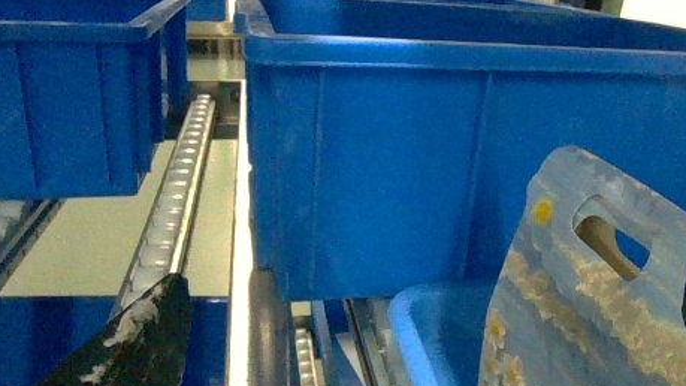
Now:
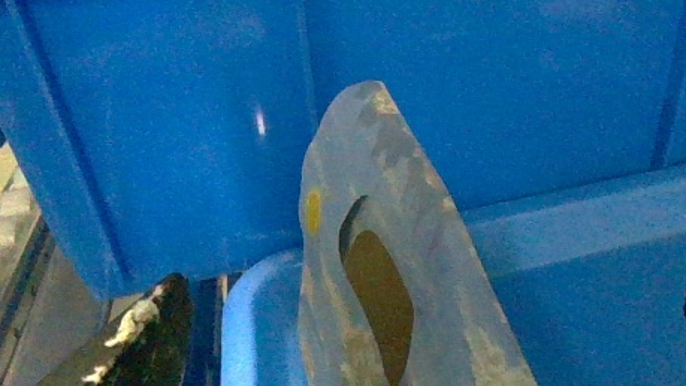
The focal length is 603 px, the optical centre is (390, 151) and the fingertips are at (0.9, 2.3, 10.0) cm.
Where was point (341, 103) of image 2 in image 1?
[558, 155]
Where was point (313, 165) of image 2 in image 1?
[539, 187]
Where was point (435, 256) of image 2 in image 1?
[655, 213]
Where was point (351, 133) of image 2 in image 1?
[573, 168]
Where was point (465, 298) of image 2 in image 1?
out of view
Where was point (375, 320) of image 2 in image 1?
[605, 256]
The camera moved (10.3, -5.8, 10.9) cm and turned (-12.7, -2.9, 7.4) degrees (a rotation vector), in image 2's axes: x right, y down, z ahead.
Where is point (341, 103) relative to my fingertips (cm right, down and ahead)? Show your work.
Same point in image 1: (558, 155)
Lens distortion: small
Corrected for the turn = (558, 155) rotated by (12.7, 2.9, -7.4) degrees = (587, -6)
Shift in x = 587 - 341 = 246 px
Pixels from centre = 587 - 390 = 197 px
Depth = (focal length · move right - pixels from centre · move ahead) / shift = (603 · 10.3 - 197 · 10.9) / 246 = (6210.9 - 2147.3) / 246 = 4063.6 / 246 = 16.5 cm
Right of the camera = (x - centre x) · depth / focal length = (341 - 390) · 16.5 / 603 = -1.3 cm
Down from the camera = (y - centre y) · depth / focal length = (103 - 151) · 16.5 / 603 = -1.3 cm
From the fingertips = (right, down, depth) - fingertips = (-1.3, -1.3, 16.5) - (0.9, 2.3, 10.0) = (-2.2, -3.6, 6.5) cm
Is that point where the fingertips would close? no
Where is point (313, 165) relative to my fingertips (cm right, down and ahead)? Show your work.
Same point in image 1: (539, 187)
Lens distortion: small
Corrected for the turn = (539, 187) rotated by (12.7, 2.9, -7.4) degrees = (569, 30)
Shift in x = 569 - 313 = 256 px
Pixels from centre = 569 - 390 = 179 px
Depth = (focal length · move right - pixels from centre · move ahead) / shift = (603 · 10.3 - 179 · 10.9) / 256 = (6210.9 - 1951.1) / 256 = 4259.8 / 256 = 16.6 cm
Right of the camera = (x - centre x) · depth / focal length = (313 - 390) · 16.6 / 603 = -2.1 cm
Down from the camera = (y - centre y) · depth / focal length = (165 - 151) · 16.6 / 603 = 0.4 cm
From the fingertips = (right, down, depth) - fingertips = (-2.1, 0.4, 16.6) - (0.9, 2.3, 10.0) = (-3.0, -1.9, 6.6) cm
Is that point where the fingertips would close? no
